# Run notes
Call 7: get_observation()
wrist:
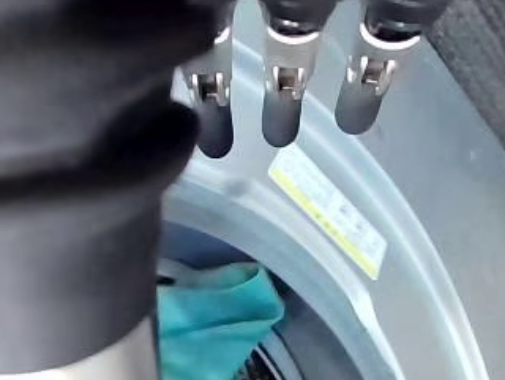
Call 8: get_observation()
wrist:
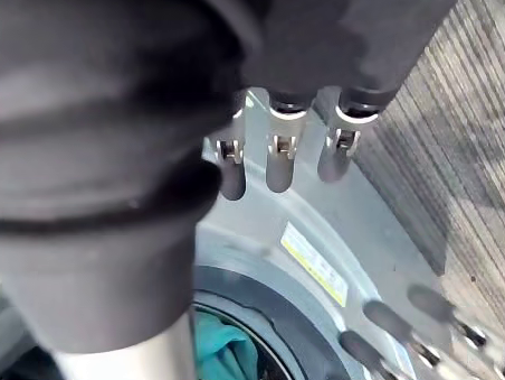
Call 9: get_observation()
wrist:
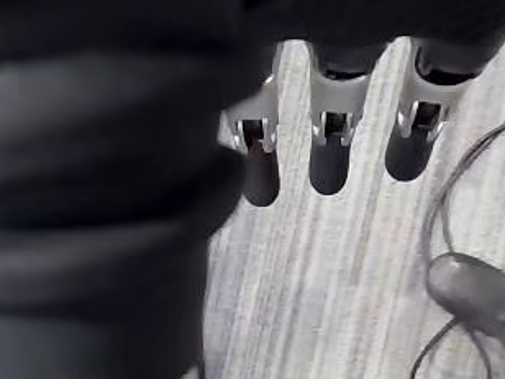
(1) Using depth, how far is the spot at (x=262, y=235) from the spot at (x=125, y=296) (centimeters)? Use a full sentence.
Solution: The actual distance between the spot at (x=262, y=235) and the spot at (x=125, y=296) is close to 60.1 centimeters.
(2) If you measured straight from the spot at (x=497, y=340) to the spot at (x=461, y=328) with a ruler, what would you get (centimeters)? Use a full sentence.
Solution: The vector from the spot at (x=497, y=340) to the spot at (x=461, y=328) has a length of 4.1 centimeters.
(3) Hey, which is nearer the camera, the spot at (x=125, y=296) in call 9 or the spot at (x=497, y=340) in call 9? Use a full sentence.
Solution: Between the spot at (x=125, y=296) in call 9 and the spot at (x=497, y=340) in call 9, the one that comes first in depth is the spot at (x=125, y=296) in call 9.
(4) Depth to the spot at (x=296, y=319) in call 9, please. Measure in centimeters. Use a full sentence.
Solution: The camera is separated from the spot at (x=296, y=319) in call 9 by 61.7 centimeters.
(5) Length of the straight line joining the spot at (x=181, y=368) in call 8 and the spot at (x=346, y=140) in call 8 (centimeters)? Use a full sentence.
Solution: A straight line from the spot at (x=181, y=368) in call 8 to the spot at (x=346, y=140) in call 8 would be 12.2 centimeters long.
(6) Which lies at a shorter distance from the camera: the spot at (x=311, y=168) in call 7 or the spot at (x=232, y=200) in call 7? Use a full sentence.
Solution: Between the spot at (x=311, y=168) in call 7 and the spot at (x=232, y=200) in call 7, the lens is nearest to the spot at (x=232, y=200) in call 7.
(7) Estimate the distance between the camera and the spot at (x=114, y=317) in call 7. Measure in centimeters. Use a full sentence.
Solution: From the look of it, the spot at (x=114, y=317) in call 7 is 6.3 centimeters from the camera.
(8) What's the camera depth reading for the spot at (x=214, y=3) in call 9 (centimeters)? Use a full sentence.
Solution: From the lens, the spot at (x=214, y=3) in call 9 is about 5.4 centimeters away.
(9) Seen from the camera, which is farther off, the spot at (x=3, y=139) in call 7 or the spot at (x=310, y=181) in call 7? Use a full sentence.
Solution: Given the spot at (x=3, y=139) in call 7 and the spot at (x=310, y=181) in call 7, the farther one from the lens is the spot at (x=310, y=181) in call 7.
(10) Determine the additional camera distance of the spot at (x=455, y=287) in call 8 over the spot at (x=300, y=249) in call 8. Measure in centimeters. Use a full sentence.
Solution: Measured from the camera, the spot at (x=455, y=287) in call 8 sits behind the spot at (x=300, y=249) in call 8 by 20.5 centimeters.
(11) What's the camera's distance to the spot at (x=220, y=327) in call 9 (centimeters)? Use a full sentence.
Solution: The spot at (x=220, y=327) in call 9 sits 65.7 centimeters from the camera.
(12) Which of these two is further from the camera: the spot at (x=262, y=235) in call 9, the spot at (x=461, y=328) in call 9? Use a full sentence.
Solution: Of the two, the spot at (x=262, y=235) in call 9 and the spot at (x=461, y=328) in call 9, the farther is the spot at (x=262, y=235) in call 9.
